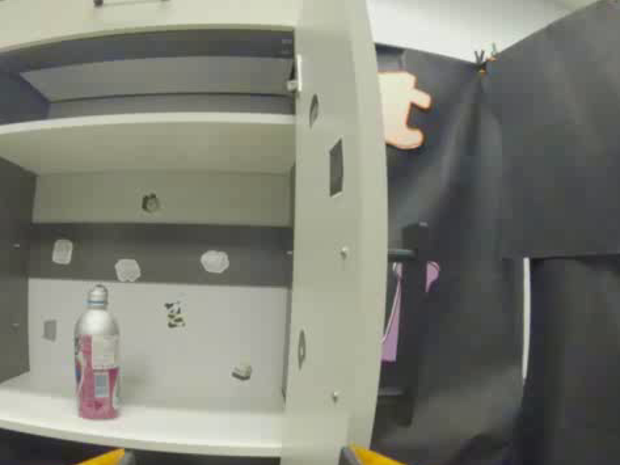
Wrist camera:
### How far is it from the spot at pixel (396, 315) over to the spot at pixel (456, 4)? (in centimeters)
126.7 cm

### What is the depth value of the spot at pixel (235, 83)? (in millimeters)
697 mm

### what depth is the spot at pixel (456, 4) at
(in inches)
49.9 in

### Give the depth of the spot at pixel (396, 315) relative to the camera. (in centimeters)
104.9 cm

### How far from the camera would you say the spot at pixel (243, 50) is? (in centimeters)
57.0 cm

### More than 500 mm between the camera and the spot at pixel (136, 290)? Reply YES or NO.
YES

